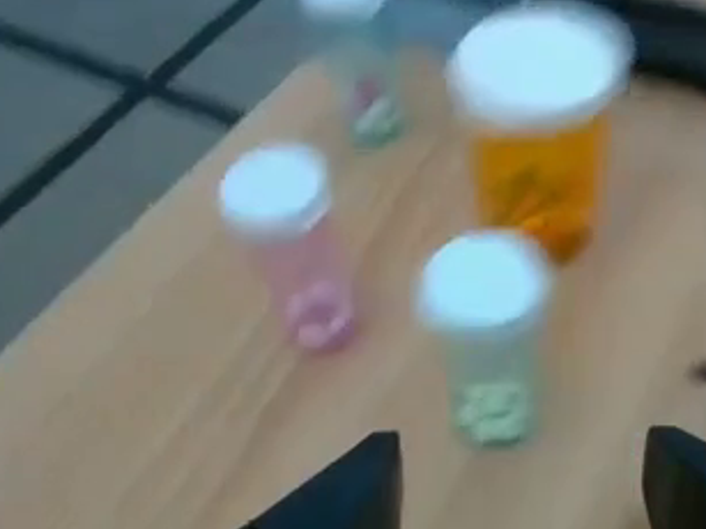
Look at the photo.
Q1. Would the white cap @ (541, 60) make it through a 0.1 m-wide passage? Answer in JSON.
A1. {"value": true}

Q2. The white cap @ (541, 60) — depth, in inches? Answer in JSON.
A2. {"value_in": 7.8}

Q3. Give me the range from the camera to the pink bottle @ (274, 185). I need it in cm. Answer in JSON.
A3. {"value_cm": 18.4}

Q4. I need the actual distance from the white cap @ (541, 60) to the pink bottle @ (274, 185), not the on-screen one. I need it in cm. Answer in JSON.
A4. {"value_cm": 7.7}

